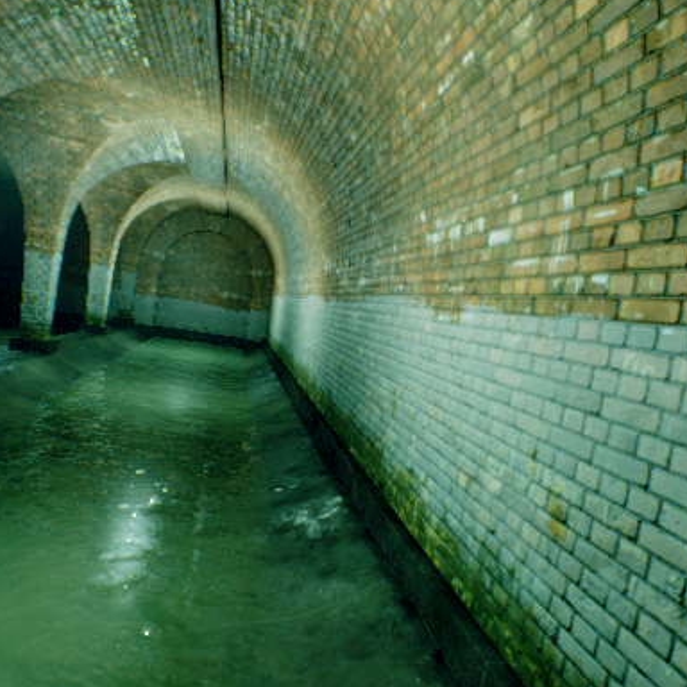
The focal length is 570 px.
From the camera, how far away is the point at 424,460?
384 centimetres

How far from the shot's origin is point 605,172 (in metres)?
2.22

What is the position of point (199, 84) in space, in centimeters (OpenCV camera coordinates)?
(-182, -333, 786)

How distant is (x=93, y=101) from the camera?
9.64 m

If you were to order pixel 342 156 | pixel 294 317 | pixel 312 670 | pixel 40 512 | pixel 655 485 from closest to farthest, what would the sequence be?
pixel 655 485 → pixel 312 670 → pixel 40 512 → pixel 342 156 → pixel 294 317

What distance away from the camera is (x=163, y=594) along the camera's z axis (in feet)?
13.2

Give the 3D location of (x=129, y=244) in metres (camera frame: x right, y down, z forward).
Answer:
(-7.04, -3.26, 20.19)

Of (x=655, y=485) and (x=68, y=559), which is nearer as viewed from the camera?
(x=655, y=485)

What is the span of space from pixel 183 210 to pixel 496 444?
61.9 ft

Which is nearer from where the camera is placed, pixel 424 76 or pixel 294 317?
pixel 424 76

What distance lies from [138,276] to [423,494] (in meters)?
18.8

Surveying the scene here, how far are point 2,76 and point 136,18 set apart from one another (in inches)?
65.7

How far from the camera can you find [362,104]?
5314 mm

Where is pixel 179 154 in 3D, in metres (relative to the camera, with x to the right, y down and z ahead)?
(-3.34, -3.90, 12.60)

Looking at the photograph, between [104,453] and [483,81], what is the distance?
603 centimetres

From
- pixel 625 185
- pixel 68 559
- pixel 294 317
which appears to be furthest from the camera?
pixel 294 317

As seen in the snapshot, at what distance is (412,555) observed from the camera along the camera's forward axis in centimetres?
352

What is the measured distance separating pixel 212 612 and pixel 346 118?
4.66 m

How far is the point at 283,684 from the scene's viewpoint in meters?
2.93

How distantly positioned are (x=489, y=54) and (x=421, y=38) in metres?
0.84

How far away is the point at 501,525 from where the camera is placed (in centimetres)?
269

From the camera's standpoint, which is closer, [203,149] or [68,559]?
[68,559]

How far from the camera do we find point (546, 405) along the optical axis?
246cm
